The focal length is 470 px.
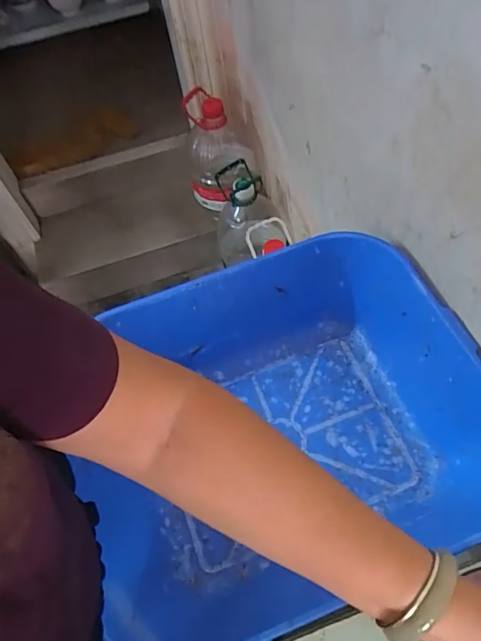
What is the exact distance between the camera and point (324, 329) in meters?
0.878

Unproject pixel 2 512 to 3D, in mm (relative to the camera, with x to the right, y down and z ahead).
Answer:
(-116, 95, 231)

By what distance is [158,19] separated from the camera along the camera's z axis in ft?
6.224

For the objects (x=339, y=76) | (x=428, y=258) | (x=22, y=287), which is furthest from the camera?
(x=339, y=76)

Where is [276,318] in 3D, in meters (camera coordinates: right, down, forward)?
(0.068, -0.002, 0.859)

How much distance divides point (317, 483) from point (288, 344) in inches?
22.66

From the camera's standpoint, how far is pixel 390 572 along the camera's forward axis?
283mm

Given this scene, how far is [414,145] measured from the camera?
658 millimetres

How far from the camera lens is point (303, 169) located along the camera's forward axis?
120.2cm

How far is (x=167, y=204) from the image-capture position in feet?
5.730

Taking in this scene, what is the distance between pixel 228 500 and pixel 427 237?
0.550 m

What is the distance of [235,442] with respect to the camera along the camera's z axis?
304 millimetres

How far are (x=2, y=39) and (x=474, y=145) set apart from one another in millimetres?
2246

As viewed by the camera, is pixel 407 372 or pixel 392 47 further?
pixel 407 372

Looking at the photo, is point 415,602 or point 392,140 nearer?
point 415,602

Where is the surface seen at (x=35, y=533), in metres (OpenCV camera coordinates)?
(-0.112, 0.117, 0.256)

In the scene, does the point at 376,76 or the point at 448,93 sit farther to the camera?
the point at 376,76

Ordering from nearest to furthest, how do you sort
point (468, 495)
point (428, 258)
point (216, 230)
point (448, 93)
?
point (448, 93), point (468, 495), point (428, 258), point (216, 230)

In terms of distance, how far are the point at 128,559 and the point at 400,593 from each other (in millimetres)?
449

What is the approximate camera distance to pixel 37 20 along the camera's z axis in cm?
216.7

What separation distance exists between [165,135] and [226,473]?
173.0cm

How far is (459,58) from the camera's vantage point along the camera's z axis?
0.539 meters

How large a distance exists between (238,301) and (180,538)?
0.401 m
